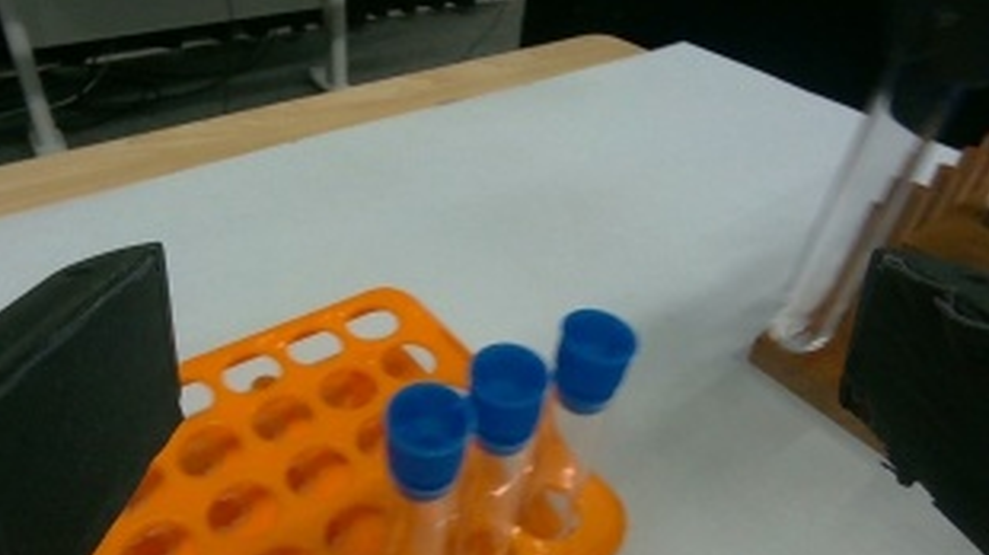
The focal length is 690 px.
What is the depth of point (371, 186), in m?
0.41
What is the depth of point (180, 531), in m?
0.18
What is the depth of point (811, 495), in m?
0.25
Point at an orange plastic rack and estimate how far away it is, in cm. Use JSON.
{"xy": [244, 543], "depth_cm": 17.5}
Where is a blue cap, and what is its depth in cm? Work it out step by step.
Position in the image: (594, 349)
Edges: (575, 408), (606, 314)
Size in pixels = √((606 - 575)² + (408 - 314)²) = 99 px
Actual size ≈ 2.1 cm
Distance from the camera = focal length × actual size / size in pixels = 690 × 2.1 / 99 = 14.6 cm
